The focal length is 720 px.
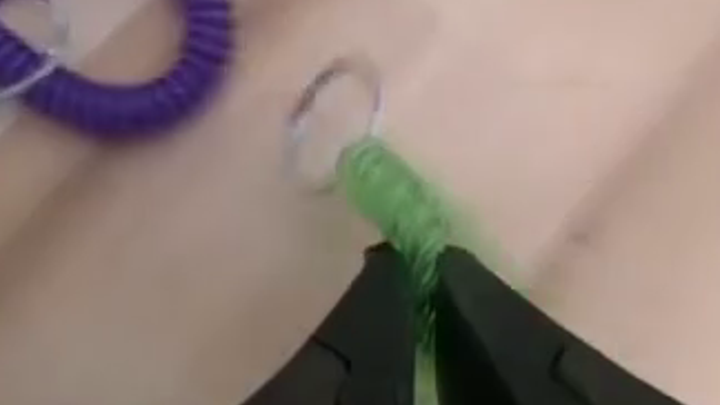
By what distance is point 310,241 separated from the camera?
13.7 cm

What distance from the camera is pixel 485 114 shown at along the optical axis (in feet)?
0.487

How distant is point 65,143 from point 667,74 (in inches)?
4.99

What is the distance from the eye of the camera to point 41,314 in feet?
0.413

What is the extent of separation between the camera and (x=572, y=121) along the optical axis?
152 millimetres

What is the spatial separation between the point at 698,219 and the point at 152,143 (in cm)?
11.5

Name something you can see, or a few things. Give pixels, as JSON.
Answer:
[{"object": "purple coil band", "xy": [81, 30]}, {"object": "green coil band", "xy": [407, 208]}]

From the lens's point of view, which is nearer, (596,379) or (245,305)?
(596,379)

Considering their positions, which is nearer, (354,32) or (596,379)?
(596,379)

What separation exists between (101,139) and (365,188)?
1.95 inches

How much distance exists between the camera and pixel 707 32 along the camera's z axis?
0.534ft

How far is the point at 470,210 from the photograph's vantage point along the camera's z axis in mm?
145

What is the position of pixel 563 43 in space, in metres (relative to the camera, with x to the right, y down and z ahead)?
(0.044, -0.034, 0.154)

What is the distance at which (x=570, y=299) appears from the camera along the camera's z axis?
0.147 meters

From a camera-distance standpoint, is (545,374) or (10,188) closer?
(545,374)

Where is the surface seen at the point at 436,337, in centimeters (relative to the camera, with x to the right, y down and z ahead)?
(1.0, 1.7, 9.2)

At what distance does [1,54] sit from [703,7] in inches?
5.86

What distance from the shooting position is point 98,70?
13.2cm
